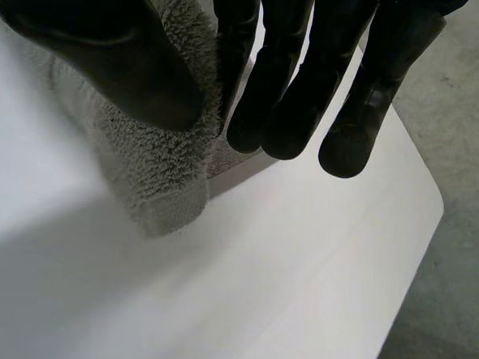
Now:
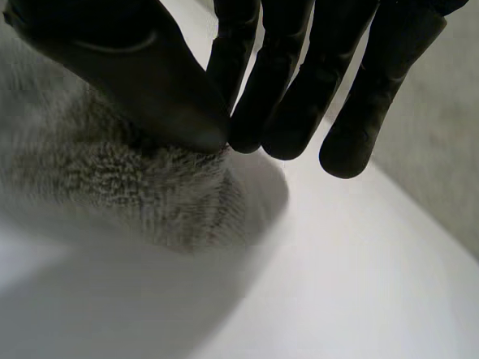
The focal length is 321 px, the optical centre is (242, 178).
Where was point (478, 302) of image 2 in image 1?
[410, 216]
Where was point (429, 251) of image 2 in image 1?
[386, 168]
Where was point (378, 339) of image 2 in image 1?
[284, 191]
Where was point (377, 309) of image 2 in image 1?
[296, 177]
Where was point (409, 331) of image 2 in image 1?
[315, 199]
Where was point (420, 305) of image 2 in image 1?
[341, 192]
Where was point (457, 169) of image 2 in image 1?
[455, 110]
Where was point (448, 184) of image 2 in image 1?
[442, 122]
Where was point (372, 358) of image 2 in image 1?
[270, 196]
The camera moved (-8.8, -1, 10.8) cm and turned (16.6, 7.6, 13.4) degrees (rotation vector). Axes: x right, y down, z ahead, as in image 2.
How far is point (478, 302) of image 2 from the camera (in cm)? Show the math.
Match in image 1: (410, 216)
Lens distortion: small
Corrected for the turn = (410, 216) rotated by (-16.6, -7.6, -13.4) degrees = (382, 273)
Disparity in x = 382 − 478 = -96 px
Pixels from centre = 382 − 242 = 140 px
Depth = (focal length × move right − pixels from centre × move ahead) ÷ disparity = (321 × (-8.8) − 140 × 10.8) ÷ (-96) = (-2824.8 − 1512) ÷ (-96) = -4336.8 ÷ (-96) = 45.2 cm
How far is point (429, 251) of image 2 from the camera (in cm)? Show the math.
Match in image 1: (386, 168)
Lens distortion: small
Corrected for the turn = (386, 168) rotated by (-16.6, -7.6, -13.4) degrees = (344, 232)
Disparity in x = 344 − 429 = -85 px
Pixels from centre = 344 − 242 = 102 px
Depth = (focal length × move right − pixels from centre × move ahead) ÷ disparity = (321 × (-8.8) − 102 × 10.8) ÷ (-85) = (-2824.8 − 1101.6) ÷ (-85) = -3926.4 ÷ (-85) = 46.2 cm
